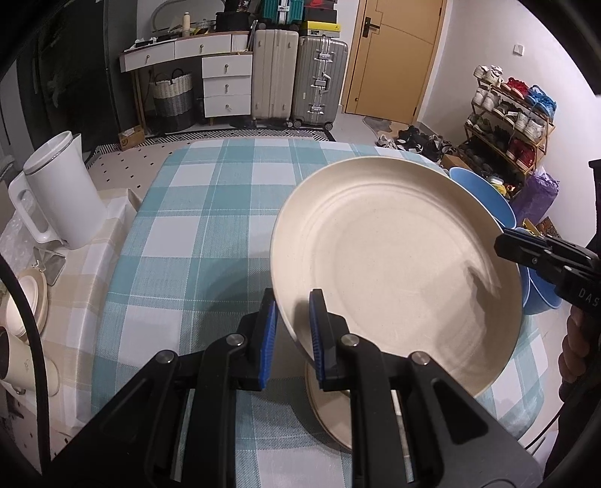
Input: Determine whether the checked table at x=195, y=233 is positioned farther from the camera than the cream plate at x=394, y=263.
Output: yep
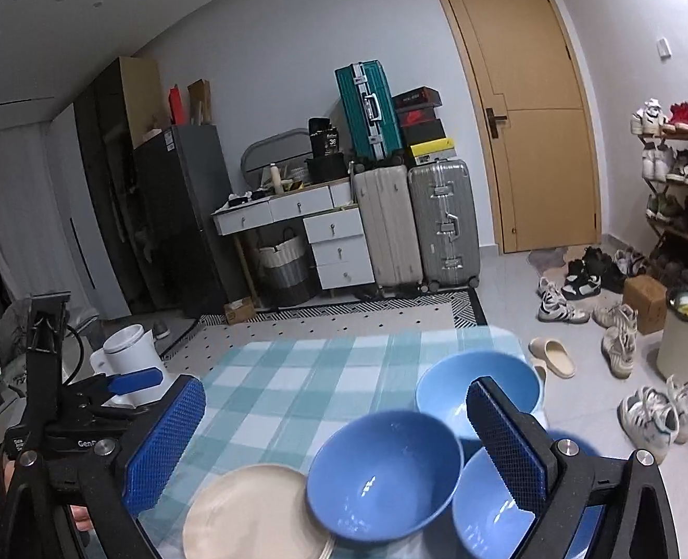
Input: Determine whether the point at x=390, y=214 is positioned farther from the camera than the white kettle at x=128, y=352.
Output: yep
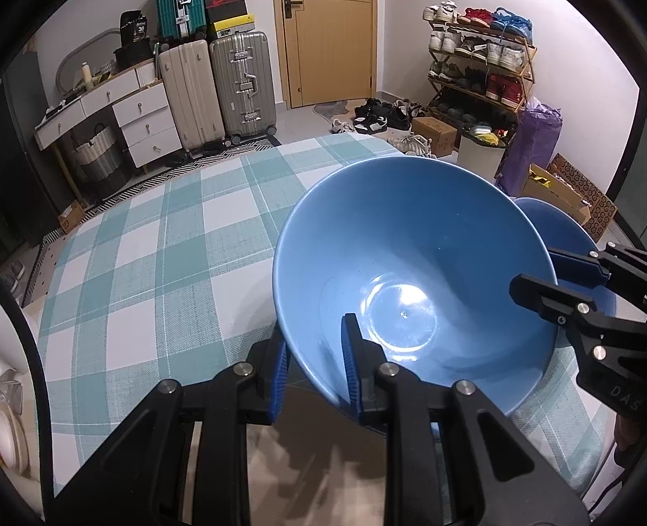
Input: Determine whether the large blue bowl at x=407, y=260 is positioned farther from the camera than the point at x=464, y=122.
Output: nope
